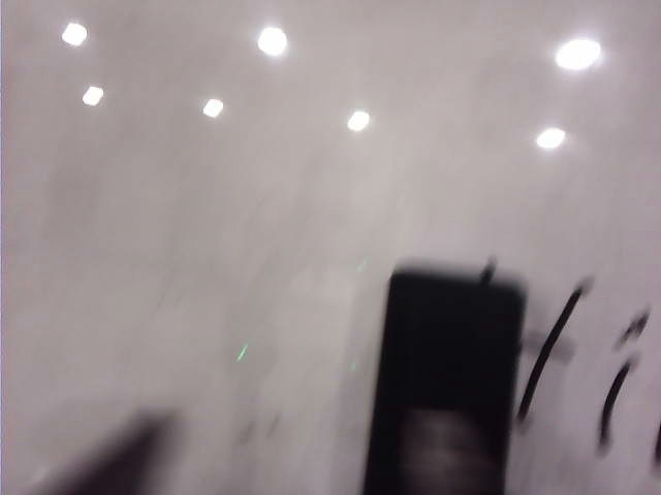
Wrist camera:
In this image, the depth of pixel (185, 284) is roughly 24.0 cm.
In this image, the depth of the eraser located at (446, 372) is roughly 17.2 cm.
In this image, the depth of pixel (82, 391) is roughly 26.2 cm.
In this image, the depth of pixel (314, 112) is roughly 21.8 cm.
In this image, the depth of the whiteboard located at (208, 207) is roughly 23.7 cm.
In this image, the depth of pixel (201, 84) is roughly 24.2 cm.
